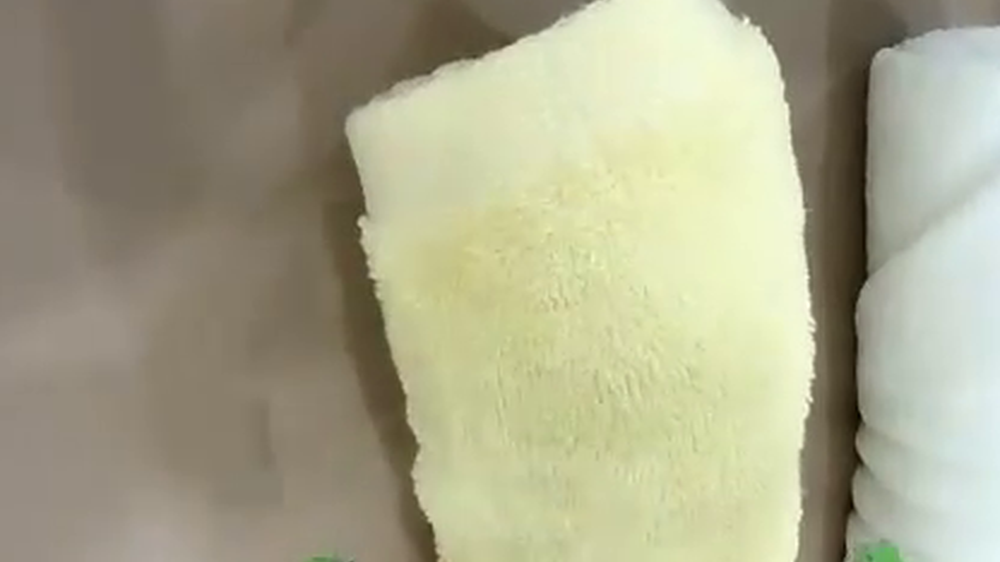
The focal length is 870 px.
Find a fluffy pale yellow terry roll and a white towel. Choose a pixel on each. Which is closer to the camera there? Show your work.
Fluffy pale yellow terry roll: at (582, 226), depth ≈ 12.7 cm
White towel: at (993, 123), depth ≈ 22.8 cm
Compare the depths: 12.7 < 22.8
Closer to the camera: fluffy pale yellow terry roll
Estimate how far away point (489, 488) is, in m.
0.155
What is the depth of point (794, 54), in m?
0.248
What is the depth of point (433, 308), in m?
0.143
